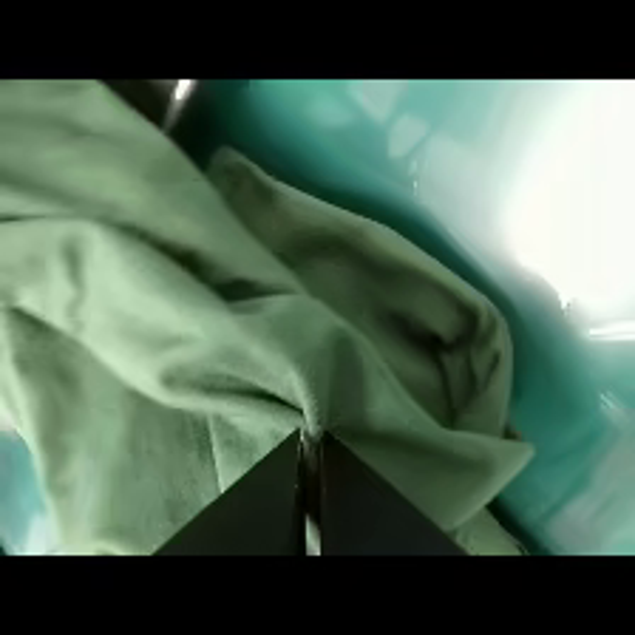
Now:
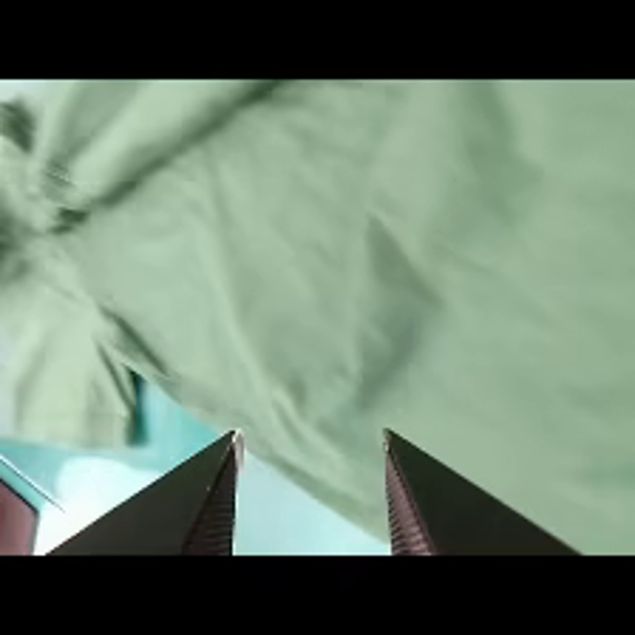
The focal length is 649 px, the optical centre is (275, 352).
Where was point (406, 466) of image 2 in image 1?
on the gripper
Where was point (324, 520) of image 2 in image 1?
out of view
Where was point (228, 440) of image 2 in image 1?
on the gripper
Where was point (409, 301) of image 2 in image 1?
out of view
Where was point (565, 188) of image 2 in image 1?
out of view
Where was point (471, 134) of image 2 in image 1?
out of view
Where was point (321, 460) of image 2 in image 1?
out of view
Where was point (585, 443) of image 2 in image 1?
out of view
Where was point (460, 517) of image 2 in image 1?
on the gripper
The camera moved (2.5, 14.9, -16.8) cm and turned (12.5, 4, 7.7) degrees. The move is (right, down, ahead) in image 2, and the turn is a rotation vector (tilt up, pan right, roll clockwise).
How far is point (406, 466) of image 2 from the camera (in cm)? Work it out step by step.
Same point in image 1: it moves with the camera, so can't triangulate
Depth by eye ≈ 13.9 cm
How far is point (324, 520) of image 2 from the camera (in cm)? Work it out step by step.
Same point in image 1: out of view, so can't triangulate
Depth by eye ≈ 39.5 cm
